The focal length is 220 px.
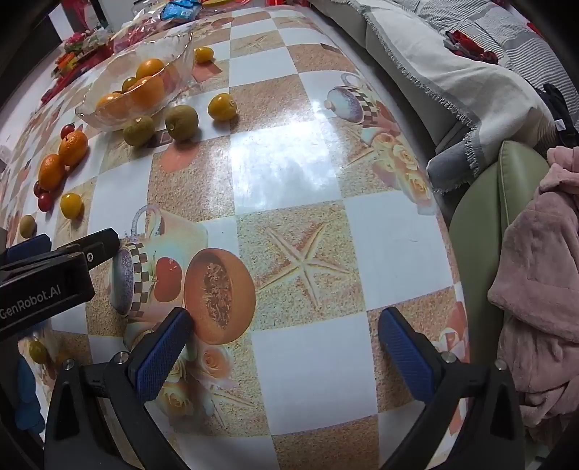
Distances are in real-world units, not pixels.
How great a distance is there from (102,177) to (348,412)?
245mm

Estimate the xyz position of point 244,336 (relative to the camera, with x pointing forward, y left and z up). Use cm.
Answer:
(10.7, 2.0, -4.6)

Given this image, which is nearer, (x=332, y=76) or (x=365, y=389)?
(x=365, y=389)

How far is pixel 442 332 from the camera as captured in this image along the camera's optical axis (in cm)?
9.7

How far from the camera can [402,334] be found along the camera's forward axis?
7.8 centimetres

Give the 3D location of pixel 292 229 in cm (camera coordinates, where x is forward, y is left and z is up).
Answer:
(11.9, -0.4, 0.9)

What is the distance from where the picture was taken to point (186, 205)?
127 mm

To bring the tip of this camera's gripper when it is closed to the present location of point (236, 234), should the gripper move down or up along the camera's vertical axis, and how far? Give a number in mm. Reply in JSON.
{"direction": "up", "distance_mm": 44}

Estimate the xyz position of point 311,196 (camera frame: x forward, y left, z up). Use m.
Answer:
(0.122, -0.015, 0.028)

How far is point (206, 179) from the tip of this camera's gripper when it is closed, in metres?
0.094

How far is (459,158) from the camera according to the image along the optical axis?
1.490 feet

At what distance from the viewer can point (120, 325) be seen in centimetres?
10.7

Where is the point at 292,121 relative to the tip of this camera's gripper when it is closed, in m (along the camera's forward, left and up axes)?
(0.008, -0.004, 0.123)

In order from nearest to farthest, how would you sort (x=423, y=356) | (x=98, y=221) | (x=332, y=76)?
1. (x=423, y=356)
2. (x=98, y=221)
3. (x=332, y=76)

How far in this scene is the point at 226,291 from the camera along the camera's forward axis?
0.113 meters

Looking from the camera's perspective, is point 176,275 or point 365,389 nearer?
point 365,389

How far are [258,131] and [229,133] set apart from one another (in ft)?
0.071

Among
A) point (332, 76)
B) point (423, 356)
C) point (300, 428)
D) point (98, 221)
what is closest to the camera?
point (423, 356)

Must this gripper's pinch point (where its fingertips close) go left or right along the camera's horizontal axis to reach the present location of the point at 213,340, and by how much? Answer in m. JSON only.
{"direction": "left", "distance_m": 0.038}

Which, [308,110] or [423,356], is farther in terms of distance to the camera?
[308,110]

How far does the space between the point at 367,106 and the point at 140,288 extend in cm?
20.3

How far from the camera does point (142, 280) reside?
0.115 metres

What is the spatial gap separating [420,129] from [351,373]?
3.299 feet

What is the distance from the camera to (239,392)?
9.9 cm

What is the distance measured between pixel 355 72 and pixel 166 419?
309 mm

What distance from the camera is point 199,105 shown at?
152 mm

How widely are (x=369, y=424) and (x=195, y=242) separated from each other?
0.146 m
